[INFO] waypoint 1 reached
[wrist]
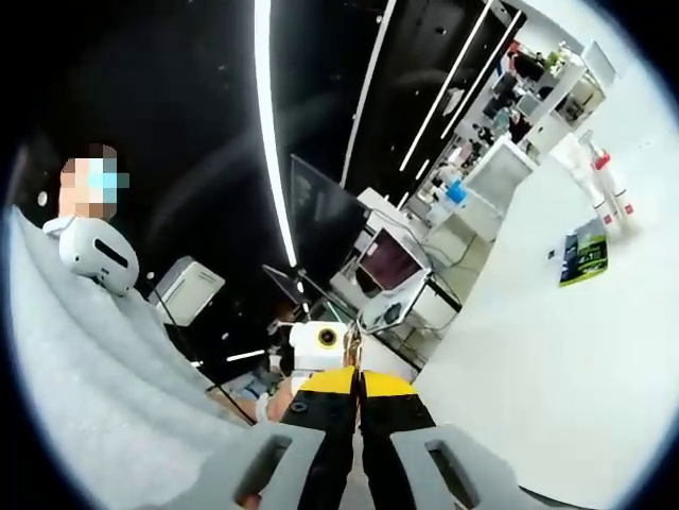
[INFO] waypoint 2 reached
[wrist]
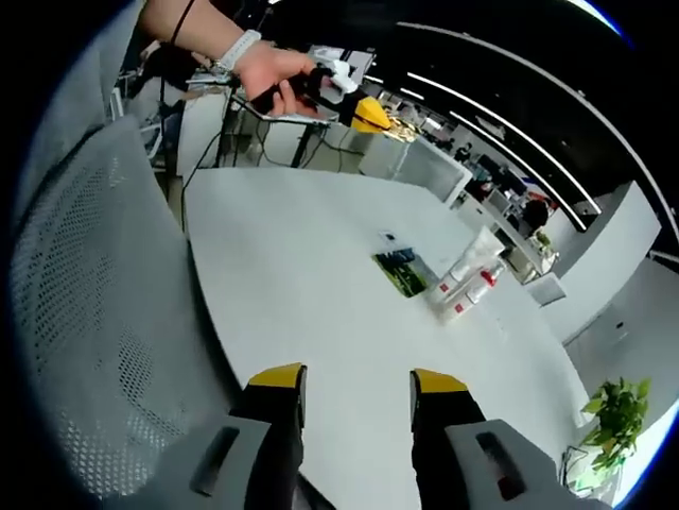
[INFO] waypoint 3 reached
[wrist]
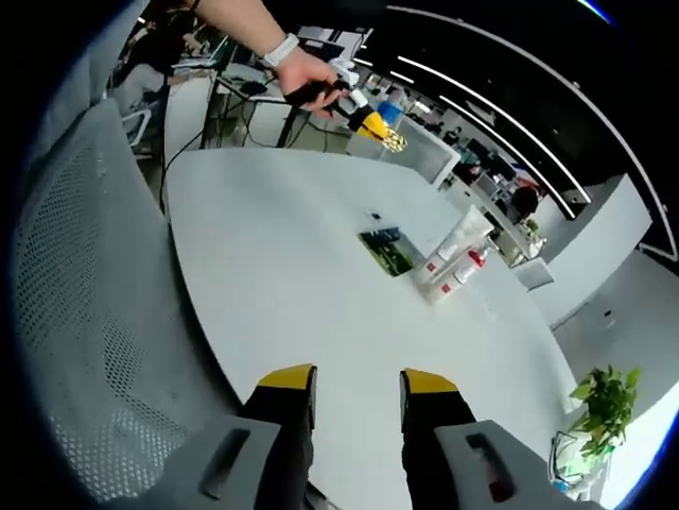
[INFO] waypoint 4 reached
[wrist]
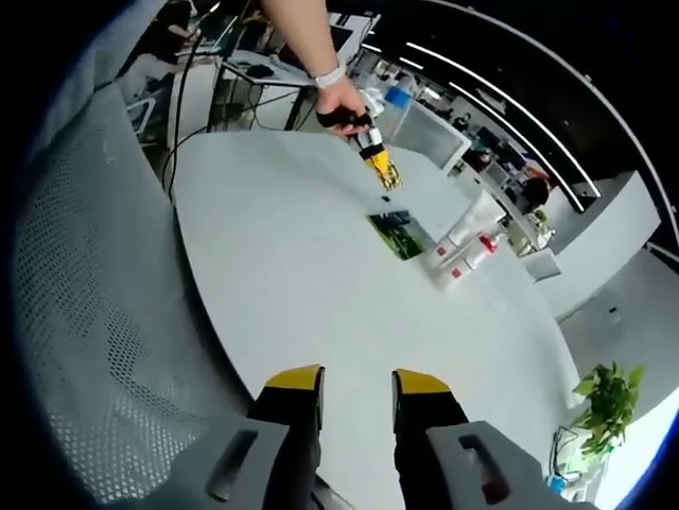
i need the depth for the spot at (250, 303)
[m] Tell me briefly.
Estimated at 0.232 m.
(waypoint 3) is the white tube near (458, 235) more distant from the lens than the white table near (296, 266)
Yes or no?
Yes.
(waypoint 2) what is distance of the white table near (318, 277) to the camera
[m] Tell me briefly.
Somewhere near 0.357 m.
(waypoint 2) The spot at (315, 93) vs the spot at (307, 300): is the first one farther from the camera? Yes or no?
No.
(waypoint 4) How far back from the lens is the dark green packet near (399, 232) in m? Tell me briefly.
That's 0.450 m.
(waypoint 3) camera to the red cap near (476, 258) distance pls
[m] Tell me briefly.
It's roughly 0.363 m from the lens.
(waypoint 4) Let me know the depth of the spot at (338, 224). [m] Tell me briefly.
Roughly 0.380 m.
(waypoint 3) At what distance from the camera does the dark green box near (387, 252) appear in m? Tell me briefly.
Approximately 0.455 m.
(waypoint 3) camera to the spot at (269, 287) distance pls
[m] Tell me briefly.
Around 0.278 m.
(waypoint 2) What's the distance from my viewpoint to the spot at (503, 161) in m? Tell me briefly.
About 4.309 m.
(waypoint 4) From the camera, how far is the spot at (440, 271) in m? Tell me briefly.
I'd estimate 0.402 m.
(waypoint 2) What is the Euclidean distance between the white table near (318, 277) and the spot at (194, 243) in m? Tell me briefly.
Best guess: 0.210 m.
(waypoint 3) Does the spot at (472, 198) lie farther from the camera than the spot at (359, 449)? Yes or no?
Yes.
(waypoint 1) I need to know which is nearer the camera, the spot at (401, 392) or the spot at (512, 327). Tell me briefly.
The spot at (401, 392) is nearer the lens.
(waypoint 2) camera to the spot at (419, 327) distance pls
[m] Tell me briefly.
Its depth is about 0.378 m.
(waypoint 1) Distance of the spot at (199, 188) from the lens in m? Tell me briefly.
The camera is 1.852 m from the spot at (199, 188).
